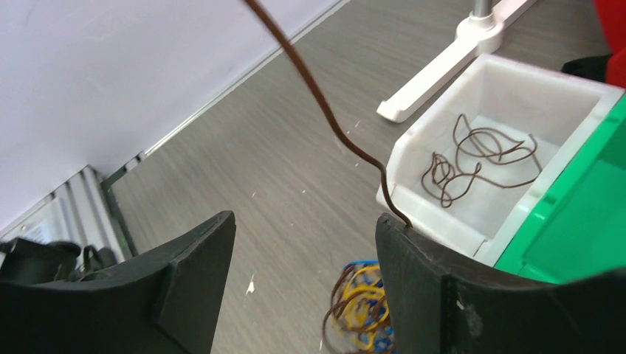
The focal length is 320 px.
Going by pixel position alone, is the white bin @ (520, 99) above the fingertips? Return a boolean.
True
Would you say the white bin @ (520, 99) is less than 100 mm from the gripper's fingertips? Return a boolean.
False
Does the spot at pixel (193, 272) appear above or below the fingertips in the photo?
Below
